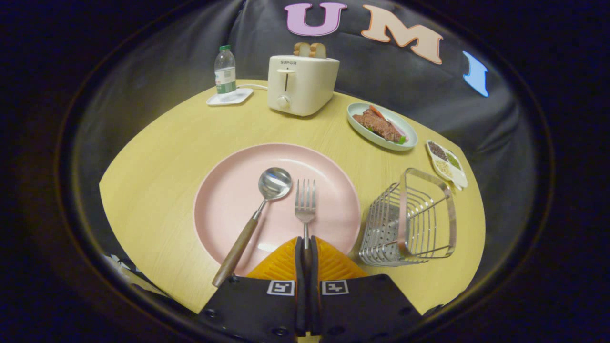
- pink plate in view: yep
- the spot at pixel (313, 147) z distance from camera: 29.5 cm
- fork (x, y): (306, 205)
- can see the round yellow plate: nope
